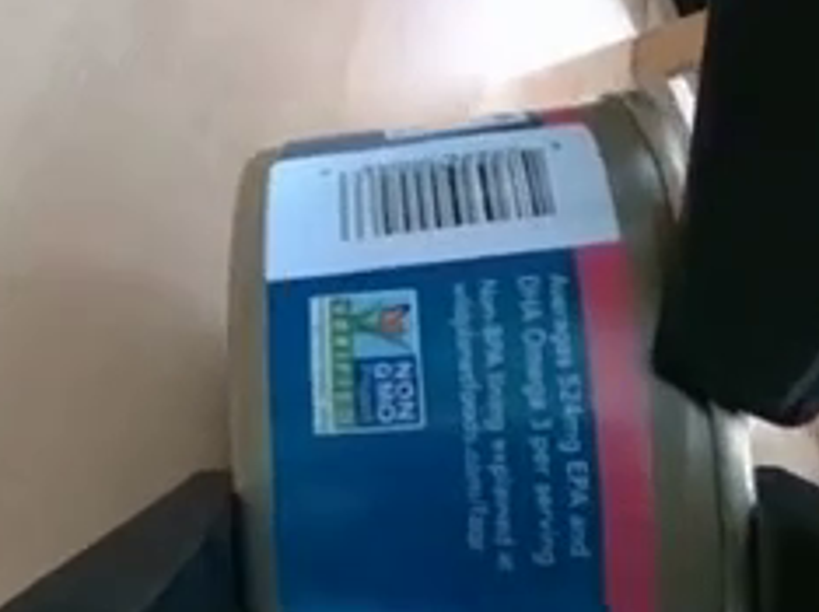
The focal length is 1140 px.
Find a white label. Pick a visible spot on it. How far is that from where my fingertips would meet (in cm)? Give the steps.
Where the fingertips would meet: pixel (475, 530), depth ≈ 10.9 cm
White label: pixel (456, 197), depth ≈ 10.5 cm
Ahead = object depth - fingertip depth = 10.5 - 10.9 = -0.4 cm
Right of the fingertips ≈ -0.2 cm
Down from the fingertips ≈ -3.1 cm
Distance = √(ahead² + right² + down²) = √((-0.4)² + (-0.2)² + (-3.1)²) = 3.1 cm
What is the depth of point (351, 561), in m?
0.10
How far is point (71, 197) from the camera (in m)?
0.13
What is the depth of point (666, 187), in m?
0.10
